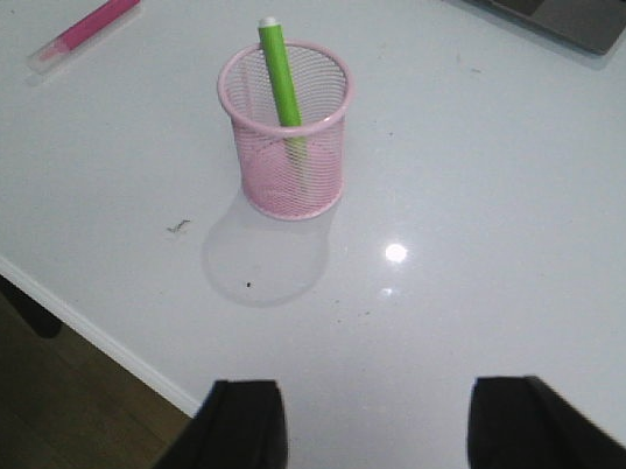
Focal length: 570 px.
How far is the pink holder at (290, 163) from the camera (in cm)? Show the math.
Physical size ≈ 7.3 cm
Edges: (234, 136), (343, 125)
Size in pixels = √((343 − 234)² + (136 − 125)²) = 110 px
Distance = focal length × physical size ÷ size in pixels = 570 × 7.3 ÷ 110 = 37.8 cm
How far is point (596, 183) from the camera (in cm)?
48.3
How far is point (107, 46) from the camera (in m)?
0.53
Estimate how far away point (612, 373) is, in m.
0.40
